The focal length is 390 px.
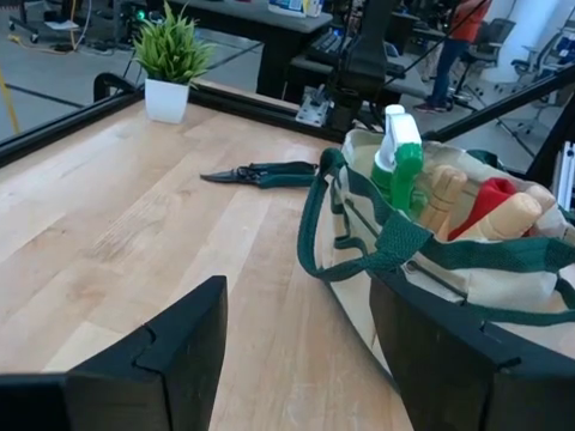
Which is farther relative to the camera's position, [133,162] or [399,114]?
[133,162]

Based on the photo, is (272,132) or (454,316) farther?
(272,132)

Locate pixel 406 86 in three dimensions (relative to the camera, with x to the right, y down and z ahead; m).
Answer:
(0.311, -0.339, 1.045)

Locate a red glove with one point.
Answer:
(491,198)

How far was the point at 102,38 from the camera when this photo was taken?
168.73 inches

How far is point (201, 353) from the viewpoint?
0.248 ft

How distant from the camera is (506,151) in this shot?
376.5cm

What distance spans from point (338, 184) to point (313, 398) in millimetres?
153

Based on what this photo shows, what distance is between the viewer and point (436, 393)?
2.97 inches

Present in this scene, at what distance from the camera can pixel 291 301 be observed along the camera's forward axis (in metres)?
0.350

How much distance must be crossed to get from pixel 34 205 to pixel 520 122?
544.7cm

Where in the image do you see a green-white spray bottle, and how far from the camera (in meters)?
(397, 156), 0.231 meters

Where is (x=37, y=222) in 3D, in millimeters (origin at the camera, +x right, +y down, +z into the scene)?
(-241, 6, 357)

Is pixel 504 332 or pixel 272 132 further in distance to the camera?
pixel 272 132

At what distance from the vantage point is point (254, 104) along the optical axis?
0.772 metres

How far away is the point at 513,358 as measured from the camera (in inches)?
2.46

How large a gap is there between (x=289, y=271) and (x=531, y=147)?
15.087ft

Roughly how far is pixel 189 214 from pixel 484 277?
11.82 inches

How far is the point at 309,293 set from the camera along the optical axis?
363 millimetres
